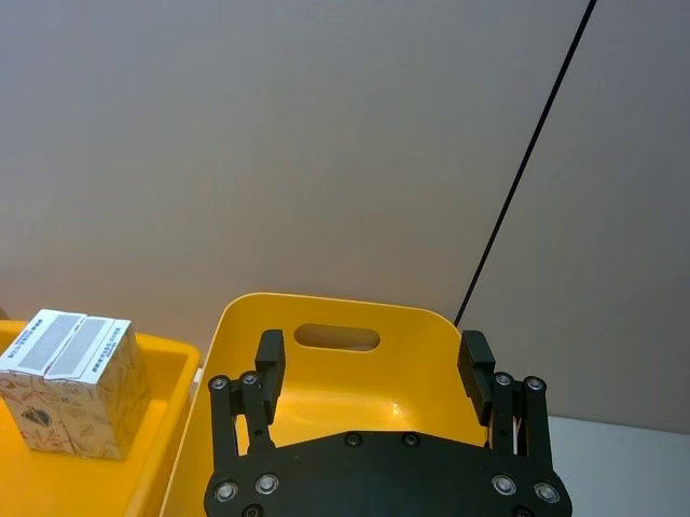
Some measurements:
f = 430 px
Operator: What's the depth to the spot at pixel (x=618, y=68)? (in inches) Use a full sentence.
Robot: The camera is separated from the spot at pixel (x=618, y=68) by 10.4 in.
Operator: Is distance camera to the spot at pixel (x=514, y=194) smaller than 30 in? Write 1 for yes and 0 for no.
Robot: 1
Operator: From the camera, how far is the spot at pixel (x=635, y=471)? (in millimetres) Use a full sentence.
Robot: The camera is separated from the spot at pixel (x=635, y=471) by 429 mm.
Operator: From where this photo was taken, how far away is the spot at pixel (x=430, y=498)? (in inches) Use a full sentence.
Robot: The estimated depth of the spot at pixel (x=430, y=498) from the camera is 4.1 in.
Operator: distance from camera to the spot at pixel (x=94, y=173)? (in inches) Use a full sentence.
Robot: The camera is separated from the spot at pixel (x=94, y=173) by 12.6 in.
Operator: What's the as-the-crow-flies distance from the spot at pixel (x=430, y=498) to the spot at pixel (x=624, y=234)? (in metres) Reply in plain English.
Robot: Straight-line distance, the spot at pixel (x=430, y=498) to the spot at pixel (x=624, y=234): 0.314 m.
